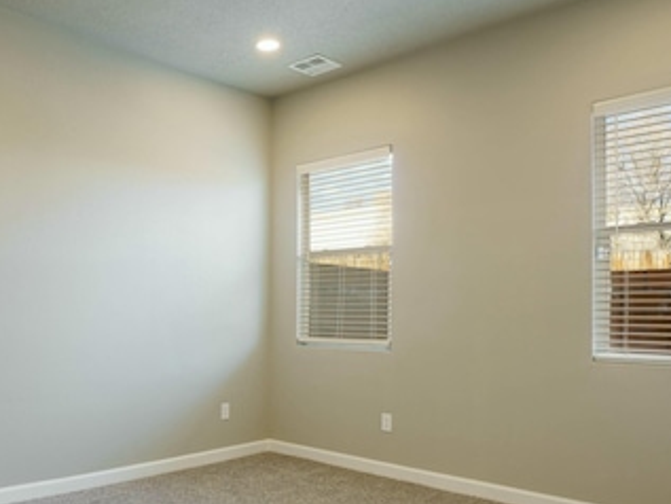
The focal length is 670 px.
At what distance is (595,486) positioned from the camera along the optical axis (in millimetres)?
3769

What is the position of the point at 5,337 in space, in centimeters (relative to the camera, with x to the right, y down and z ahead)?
(-190, 49, 362)

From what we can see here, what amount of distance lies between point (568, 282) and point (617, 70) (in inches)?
44.3

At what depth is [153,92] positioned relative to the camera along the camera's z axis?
459 centimetres

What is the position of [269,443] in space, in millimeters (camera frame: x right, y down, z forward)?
(-529, 1529, 5248)

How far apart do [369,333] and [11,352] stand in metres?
2.41

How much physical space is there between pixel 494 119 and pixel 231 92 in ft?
6.46

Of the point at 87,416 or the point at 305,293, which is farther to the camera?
the point at 305,293

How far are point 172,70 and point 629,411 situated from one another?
3.53 m

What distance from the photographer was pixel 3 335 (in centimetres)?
361

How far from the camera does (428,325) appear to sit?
4488 mm

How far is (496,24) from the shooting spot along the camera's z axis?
4.33 m

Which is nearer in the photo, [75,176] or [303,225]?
[75,176]

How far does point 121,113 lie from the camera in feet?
14.4

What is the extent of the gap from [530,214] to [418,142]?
3.02ft

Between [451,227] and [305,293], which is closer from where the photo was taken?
[451,227]

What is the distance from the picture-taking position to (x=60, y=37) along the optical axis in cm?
404

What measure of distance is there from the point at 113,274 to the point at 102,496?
4.60 feet

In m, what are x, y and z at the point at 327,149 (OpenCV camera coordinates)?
(-0.09, -0.75, 5.12)

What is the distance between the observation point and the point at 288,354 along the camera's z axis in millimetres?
5228

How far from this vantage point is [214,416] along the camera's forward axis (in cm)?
484
